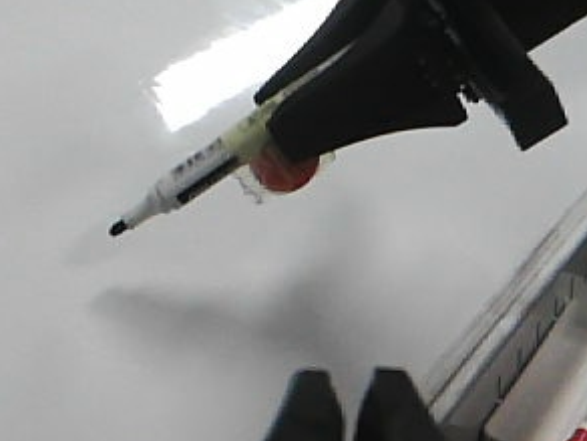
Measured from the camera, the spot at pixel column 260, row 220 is 47.7 cm away.
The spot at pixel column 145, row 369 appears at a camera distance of 39.3 cm.
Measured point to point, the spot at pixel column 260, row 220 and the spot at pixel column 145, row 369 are 11.0 cm apart.
